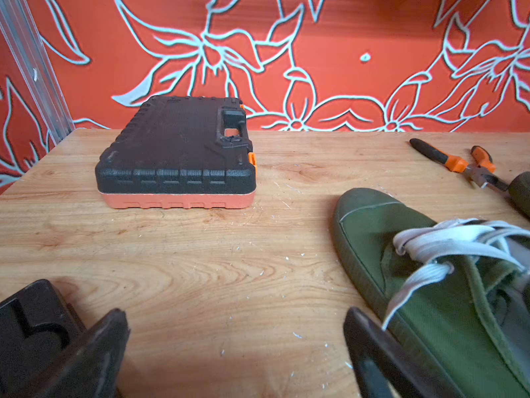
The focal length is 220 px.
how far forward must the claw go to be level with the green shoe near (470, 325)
2.8 cm.

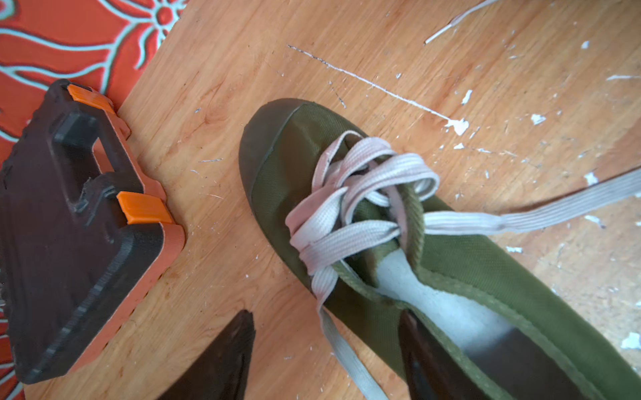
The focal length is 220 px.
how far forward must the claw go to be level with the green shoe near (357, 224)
1.5 cm.

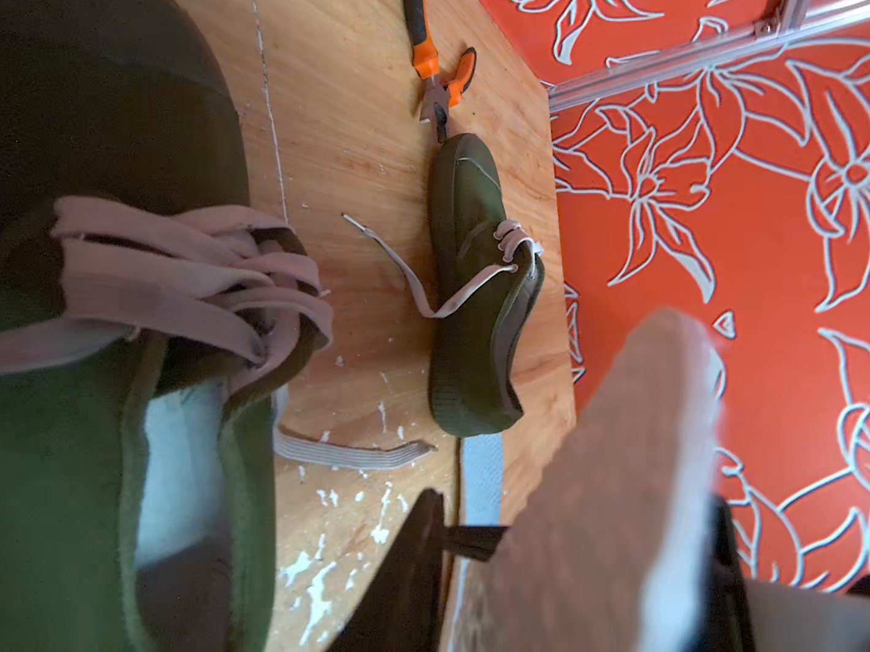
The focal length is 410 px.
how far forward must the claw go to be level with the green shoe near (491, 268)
21.6 cm.

